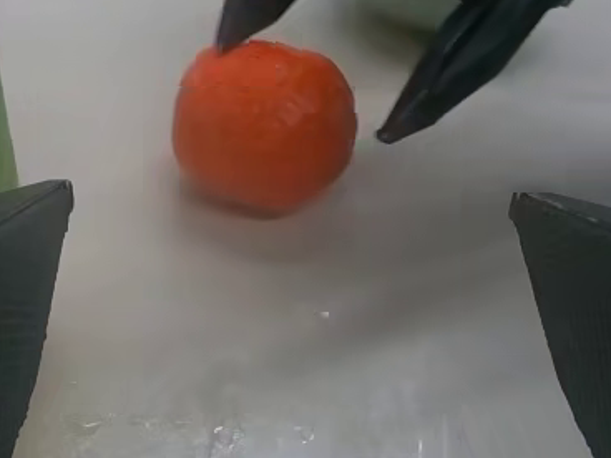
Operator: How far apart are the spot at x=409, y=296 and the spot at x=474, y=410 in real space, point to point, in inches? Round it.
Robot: 2 inches
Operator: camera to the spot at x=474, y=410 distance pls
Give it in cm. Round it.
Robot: 21 centimetres
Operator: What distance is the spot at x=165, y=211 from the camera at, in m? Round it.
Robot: 0.25 metres
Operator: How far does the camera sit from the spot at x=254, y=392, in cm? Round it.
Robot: 20 centimetres
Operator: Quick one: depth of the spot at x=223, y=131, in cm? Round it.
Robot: 22 centimetres
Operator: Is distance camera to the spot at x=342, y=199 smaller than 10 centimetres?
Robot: no
